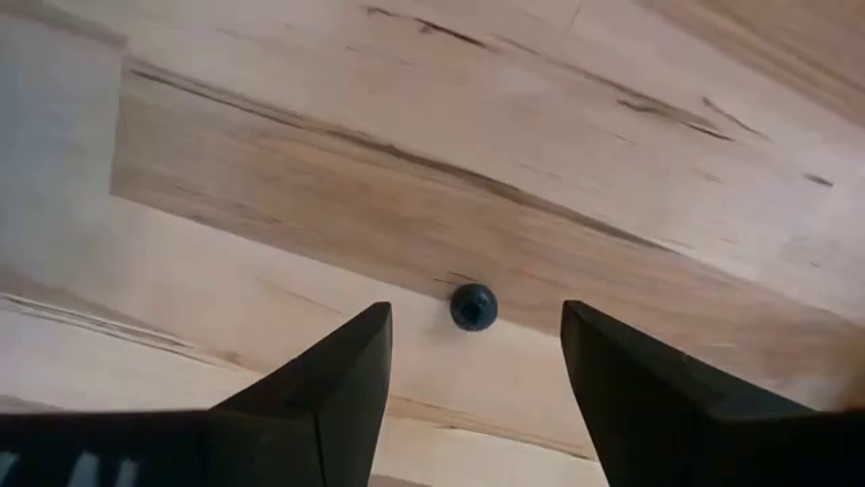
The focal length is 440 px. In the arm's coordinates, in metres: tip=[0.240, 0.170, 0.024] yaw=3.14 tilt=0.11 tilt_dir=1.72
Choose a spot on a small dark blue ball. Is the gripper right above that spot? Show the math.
Small dark blue ball: pixel (473, 309)
Spot straight below the gripper: (471, 250)
Gap right in the picture ≈ 0.000 m
Gap up in the picture ≈ -0.018 m
Picture right, in the arm's axes = (cos(yaw), sin(yaw)) = (cos(3.14), sin(3.14)) = (-1.000, 0.002)
Picture up, in the arm's axes = (-sin(yaw), cos(yaw)) = (-0.002, -1.000)
Move = gap right × picture right + gap up × picture up = 0.000 × (-1.000, 0.002) + (-0.018) × (-0.002, -1.000) = (0.000, 0.018) m
Target = tip + move = (0.240, 0.170) + (0.000, 0.018) = (0.240, 0.188) m
Length of the move = √(0.000² + 0.018²) = 0.018 m
Lined up (within 0.02 m)? 0.018 < 0.02, so yes
